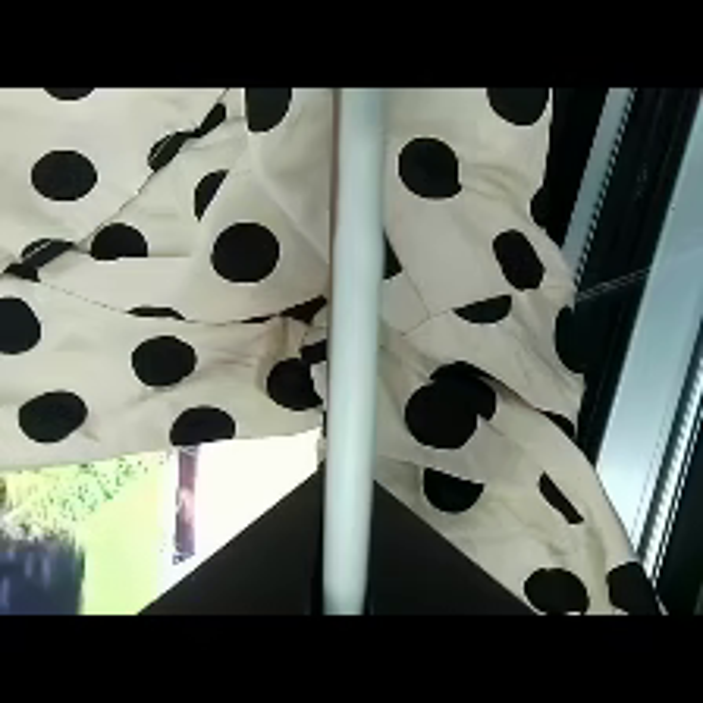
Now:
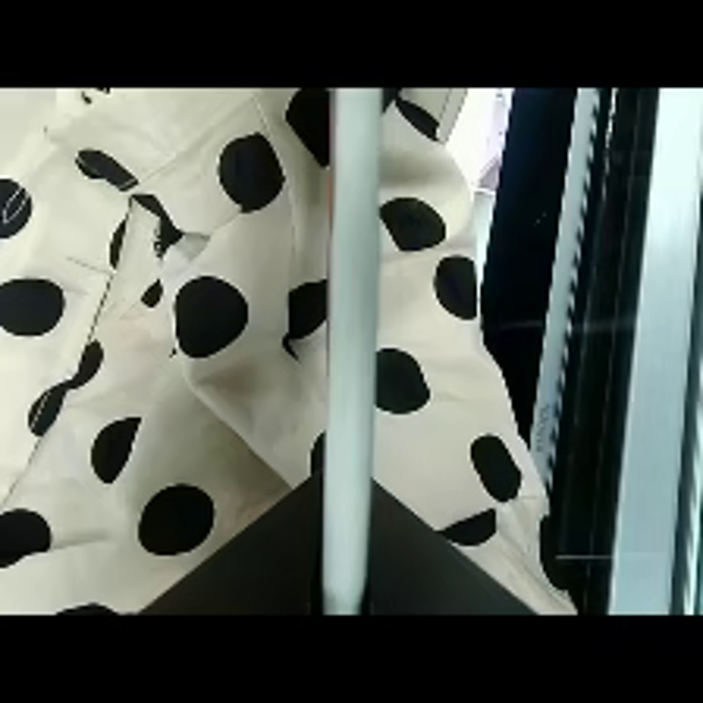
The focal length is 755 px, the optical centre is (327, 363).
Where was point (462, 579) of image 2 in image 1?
on the gripper
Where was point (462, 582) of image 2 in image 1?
on the gripper
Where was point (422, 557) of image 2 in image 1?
on the gripper
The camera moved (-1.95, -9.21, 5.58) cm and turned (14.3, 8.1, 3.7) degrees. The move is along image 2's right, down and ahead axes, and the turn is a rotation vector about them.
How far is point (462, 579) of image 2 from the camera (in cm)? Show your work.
Match in image 1: it moves with the camera, so can't triangulate
Estimated depth ≈ 11.2 cm
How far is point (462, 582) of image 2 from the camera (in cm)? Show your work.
Match in image 1: it moves with the camera, so can't triangulate
Estimated depth ≈ 11.1 cm
